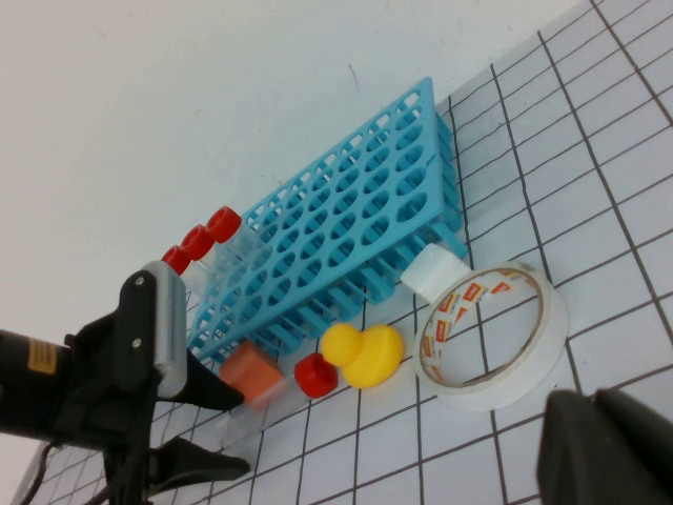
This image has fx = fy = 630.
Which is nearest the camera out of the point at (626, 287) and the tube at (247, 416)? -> point at (626, 287)
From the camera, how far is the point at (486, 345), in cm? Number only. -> 36.7
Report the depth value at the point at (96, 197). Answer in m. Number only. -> 0.737
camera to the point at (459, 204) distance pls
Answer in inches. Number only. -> 18.7
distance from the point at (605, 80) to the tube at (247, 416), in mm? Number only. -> 359
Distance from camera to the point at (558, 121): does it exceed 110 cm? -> No.
